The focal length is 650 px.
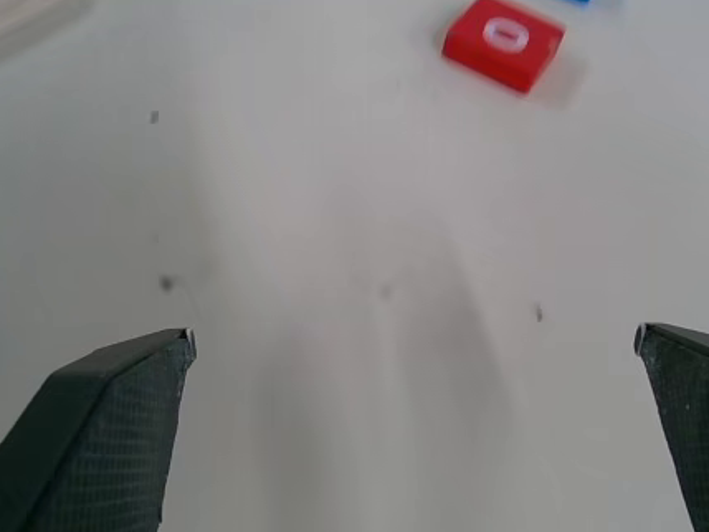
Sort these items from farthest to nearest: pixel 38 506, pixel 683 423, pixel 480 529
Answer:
pixel 480 529, pixel 683 423, pixel 38 506

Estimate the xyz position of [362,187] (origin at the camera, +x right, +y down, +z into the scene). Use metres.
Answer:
(0.003, -0.022, 0.186)

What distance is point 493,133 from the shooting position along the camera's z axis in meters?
0.204

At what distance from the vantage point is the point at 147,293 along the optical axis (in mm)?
161

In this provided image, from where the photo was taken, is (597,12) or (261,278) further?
(597,12)

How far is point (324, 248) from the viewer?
174 millimetres

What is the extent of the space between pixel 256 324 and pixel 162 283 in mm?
26

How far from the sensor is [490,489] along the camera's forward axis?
0.140 metres

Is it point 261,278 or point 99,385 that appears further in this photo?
point 261,278

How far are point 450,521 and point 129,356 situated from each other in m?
0.083

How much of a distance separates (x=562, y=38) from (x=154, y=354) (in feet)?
0.658

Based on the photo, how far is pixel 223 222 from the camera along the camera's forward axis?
0.176m

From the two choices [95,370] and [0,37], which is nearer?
[95,370]

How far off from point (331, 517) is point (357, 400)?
28mm

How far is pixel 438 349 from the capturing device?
160mm

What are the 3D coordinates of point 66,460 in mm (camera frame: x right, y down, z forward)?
(-28, 19, 64)

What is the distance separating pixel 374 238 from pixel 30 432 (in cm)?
11.9

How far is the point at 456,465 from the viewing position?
0.143 m

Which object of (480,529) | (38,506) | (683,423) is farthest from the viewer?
(480,529)

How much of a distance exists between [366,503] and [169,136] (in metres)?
0.117

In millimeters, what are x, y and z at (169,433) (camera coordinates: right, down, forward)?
(-27, 25, 96)

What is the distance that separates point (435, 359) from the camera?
159 millimetres

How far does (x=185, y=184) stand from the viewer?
18.2 centimetres
